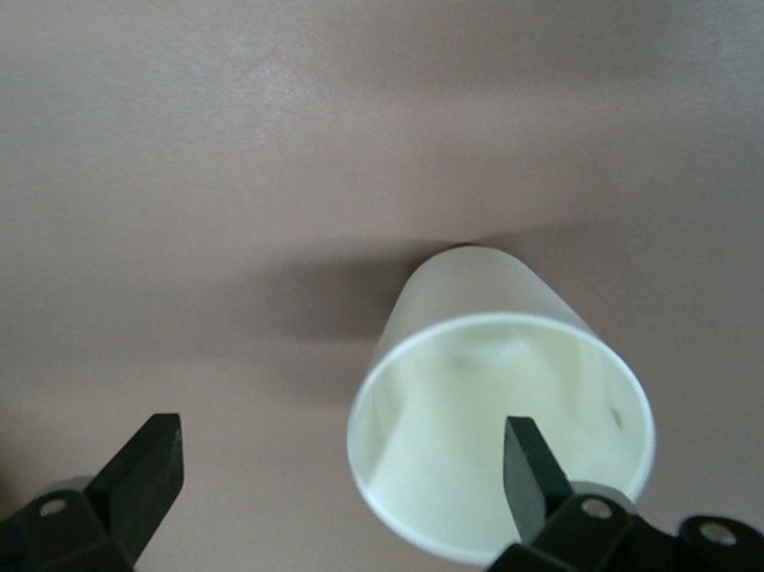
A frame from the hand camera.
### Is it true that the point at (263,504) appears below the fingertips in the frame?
Yes.

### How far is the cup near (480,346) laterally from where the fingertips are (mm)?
Around 52 millimeters to the right.

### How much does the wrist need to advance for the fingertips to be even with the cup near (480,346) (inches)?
About 2 inches, forward only.

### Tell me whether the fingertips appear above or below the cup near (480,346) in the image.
The fingertips appear below the cup near (480,346) in the image.

